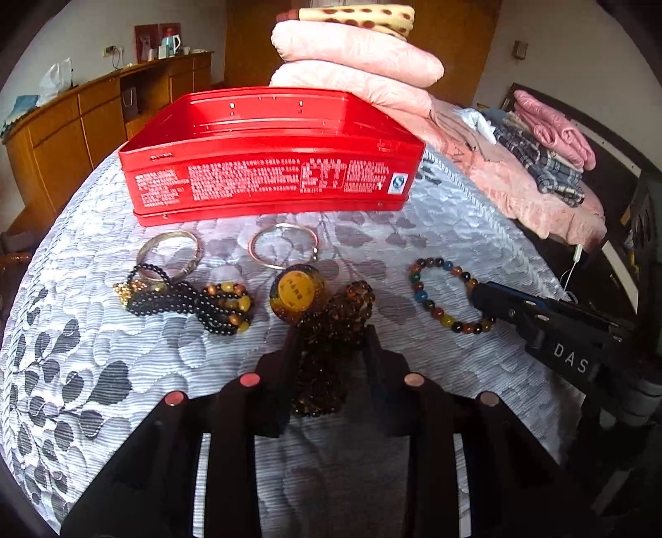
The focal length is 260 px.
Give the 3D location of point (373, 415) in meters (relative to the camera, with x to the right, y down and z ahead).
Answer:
(0.020, 0.071, 0.110)

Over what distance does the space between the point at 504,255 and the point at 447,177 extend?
151 millimetres

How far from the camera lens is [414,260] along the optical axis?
18.8 centimetres

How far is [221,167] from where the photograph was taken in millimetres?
154

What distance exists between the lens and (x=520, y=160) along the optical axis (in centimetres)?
81.9

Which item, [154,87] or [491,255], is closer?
[491,255]

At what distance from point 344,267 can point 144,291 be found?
0.130 meters

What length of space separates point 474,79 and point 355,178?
3.769 metres

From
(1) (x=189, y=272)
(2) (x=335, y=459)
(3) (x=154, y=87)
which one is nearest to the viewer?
(2) (x=335, y=459)

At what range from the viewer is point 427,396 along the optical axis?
0.066 metres

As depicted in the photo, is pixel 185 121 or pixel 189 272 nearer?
pixel 189 272

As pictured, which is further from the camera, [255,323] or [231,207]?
[231,207]

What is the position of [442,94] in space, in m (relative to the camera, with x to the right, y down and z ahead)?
(1.472, -2.380, 2.563)

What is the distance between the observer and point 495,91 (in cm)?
198.6

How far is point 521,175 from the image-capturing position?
73.9 centimetres

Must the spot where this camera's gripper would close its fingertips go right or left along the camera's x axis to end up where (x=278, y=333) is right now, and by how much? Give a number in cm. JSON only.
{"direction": "left", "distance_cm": 2.9}

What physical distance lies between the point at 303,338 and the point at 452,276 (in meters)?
0.131

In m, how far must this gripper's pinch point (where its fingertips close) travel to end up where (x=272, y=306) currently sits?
0.036

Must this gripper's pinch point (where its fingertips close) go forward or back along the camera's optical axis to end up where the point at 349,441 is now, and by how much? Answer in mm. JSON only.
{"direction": "back", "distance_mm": 31}

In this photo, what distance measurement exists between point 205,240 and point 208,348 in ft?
0.278

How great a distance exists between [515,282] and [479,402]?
18.4 centimetres

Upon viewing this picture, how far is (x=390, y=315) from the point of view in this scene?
15.2cm

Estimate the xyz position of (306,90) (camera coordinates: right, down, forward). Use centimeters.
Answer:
(-3.8, -26.7, 30.5)

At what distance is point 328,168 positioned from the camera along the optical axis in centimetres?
17.9

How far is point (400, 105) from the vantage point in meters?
0.803

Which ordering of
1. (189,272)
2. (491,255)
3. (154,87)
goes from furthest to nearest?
(154,87)
(491,255)
(189,272)

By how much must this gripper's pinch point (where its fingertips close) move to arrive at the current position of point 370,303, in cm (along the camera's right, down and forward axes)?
(1.9, -1.9, -0.4)
